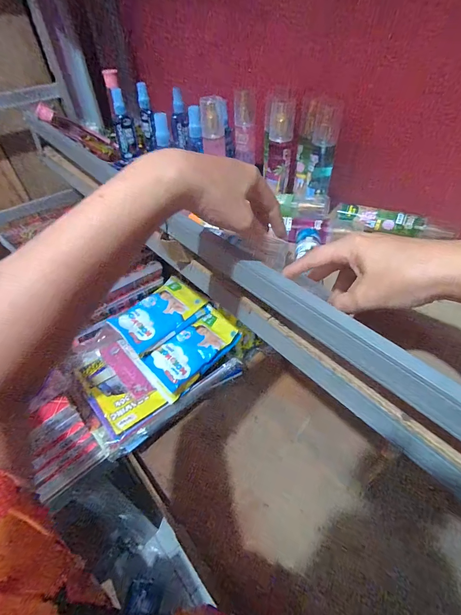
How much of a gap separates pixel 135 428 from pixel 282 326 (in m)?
0.44

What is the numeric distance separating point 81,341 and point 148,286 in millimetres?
207

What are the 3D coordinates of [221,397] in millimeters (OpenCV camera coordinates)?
(-22, 228, 759)

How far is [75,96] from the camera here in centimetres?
77.6

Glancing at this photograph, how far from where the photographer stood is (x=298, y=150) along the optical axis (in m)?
0.47

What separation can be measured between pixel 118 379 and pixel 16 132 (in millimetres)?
739

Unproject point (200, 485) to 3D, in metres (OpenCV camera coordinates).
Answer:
(-0.062, 0.366, 0.618)

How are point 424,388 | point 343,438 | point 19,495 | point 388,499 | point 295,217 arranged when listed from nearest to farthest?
point 19,495
point 424,388
point 295,217
point 388,499
point 343,438

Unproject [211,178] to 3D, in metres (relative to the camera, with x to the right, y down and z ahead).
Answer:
(-0.015, -0.098, 0.228)

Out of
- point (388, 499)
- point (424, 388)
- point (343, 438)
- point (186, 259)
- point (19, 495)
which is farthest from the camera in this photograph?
point (343, 438)

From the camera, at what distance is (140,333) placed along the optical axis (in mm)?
691

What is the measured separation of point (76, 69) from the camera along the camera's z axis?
0.75 meters

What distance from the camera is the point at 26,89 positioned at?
2.625 ft

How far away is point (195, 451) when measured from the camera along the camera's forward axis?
672mm

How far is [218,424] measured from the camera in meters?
0.72

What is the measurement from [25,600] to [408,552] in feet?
2.13

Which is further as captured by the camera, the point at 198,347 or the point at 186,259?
the point at 198,347

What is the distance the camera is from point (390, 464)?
627 millimetres

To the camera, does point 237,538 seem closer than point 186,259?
No

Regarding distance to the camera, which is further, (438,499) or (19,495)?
(438,499)

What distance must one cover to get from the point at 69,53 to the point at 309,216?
742 mm

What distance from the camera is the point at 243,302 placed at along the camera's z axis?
376 mm

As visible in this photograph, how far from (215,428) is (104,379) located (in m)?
0.28
